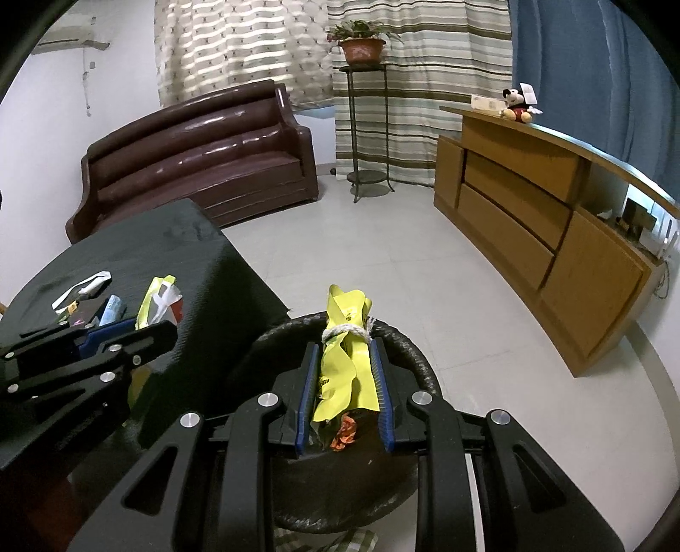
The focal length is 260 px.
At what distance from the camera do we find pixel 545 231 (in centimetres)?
68.3

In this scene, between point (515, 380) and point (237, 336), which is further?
point (515, 380)

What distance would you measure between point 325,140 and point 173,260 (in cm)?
208.5

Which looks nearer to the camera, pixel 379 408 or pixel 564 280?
pixel 379 408

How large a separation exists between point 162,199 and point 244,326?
158.7 cm

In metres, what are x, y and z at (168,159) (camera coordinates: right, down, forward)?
(-1.356, -0.970, 1.502)

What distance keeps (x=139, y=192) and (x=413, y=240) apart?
1963 mm

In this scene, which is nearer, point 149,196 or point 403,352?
point 403,352

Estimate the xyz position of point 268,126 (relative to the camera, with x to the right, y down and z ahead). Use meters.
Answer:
(-0.592, -1.242, 1.714)

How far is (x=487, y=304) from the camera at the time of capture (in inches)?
35.91

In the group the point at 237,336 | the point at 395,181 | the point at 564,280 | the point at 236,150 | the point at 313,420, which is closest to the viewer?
the point at 313,420

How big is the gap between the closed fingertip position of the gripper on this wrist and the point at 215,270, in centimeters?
16.3

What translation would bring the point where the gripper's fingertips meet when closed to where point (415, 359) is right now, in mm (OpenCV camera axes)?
(69, 37, 114)

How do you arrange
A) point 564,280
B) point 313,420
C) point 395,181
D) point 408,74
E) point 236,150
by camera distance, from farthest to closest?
point 395,181 → point 236,150 → point 408,74 → point 564,280 → point 313,420

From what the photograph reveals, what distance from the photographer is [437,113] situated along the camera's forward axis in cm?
139.5

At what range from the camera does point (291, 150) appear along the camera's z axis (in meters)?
1.58

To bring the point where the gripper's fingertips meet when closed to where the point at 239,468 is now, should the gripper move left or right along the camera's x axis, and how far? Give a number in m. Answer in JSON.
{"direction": "left", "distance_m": 0.025}

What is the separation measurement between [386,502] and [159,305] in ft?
0.70

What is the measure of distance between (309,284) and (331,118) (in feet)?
5.04

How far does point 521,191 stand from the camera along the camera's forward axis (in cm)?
75.4

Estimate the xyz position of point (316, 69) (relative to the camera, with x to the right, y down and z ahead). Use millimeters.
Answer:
(-213, -1704, 1524)

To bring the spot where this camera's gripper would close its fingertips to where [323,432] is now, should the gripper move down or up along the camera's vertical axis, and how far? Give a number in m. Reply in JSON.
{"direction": "down", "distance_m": 0.019}

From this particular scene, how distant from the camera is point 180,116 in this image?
139.8cm

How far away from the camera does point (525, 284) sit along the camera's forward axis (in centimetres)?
85.4

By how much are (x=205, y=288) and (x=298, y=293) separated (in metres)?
0.86

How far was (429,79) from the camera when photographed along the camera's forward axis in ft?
4.13

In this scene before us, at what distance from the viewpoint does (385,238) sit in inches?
51.87
